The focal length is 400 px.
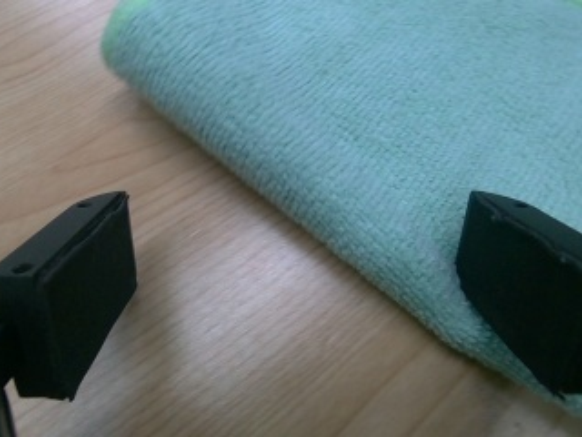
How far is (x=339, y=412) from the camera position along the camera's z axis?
9.1 centimetres

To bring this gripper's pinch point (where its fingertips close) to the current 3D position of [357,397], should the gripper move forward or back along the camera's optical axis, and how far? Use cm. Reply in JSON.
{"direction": "back", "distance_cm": 2.0}

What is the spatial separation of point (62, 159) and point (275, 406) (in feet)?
0.31

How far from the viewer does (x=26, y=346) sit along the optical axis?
0.198 feet

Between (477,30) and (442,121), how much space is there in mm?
42

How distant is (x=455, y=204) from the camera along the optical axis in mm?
102

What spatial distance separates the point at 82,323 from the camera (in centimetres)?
6.9

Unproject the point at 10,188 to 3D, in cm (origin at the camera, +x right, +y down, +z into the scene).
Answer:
(-8.3, -0.9, 11.2)

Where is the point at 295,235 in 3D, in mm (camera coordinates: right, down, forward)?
(1, 5, 108)

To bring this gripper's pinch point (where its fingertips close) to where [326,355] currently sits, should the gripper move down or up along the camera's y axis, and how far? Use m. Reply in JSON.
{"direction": "down", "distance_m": 0.031}

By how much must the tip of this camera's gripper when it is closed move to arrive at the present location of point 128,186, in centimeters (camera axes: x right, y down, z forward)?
(-5.2, -1.1, 0.1)

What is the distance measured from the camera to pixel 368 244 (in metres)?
0.10

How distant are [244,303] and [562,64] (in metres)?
0.12

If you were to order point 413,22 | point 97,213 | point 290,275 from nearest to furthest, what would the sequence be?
1. point 97,213
2. point 290,275
3. point 413,22

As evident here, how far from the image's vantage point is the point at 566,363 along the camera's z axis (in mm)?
67

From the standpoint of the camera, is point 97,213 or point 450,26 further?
point 450,26

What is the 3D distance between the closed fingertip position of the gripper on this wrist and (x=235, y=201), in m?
0.02

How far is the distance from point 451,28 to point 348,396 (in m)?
0.12

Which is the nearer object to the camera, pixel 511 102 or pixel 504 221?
pixel 504 221

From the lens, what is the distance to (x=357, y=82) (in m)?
0.11

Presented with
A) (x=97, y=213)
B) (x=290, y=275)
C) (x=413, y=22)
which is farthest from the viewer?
(x=413, y=22)

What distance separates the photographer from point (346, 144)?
10.2 cm

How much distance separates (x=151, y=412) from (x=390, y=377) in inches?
2.22

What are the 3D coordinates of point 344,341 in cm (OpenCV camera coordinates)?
(1.3, 3.0, 9.7)

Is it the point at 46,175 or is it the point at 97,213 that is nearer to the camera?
the point at 97,213

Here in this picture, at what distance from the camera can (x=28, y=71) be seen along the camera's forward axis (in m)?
0.13
